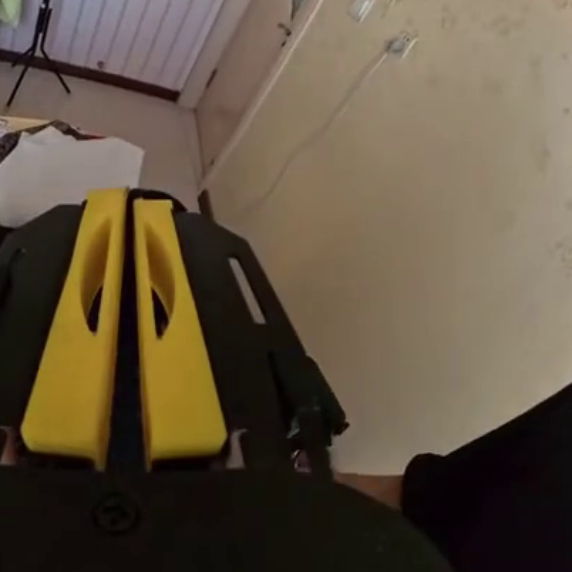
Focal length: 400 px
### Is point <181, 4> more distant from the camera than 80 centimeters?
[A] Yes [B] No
[A]

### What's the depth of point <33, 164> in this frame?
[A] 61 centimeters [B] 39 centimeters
[A]

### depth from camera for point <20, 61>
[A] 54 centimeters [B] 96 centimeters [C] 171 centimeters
[C]

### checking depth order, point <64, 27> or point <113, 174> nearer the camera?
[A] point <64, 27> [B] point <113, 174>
[B]

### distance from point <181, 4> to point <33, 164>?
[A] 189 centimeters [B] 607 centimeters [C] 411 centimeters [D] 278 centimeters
[A]

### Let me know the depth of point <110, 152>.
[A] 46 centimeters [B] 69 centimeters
[B]

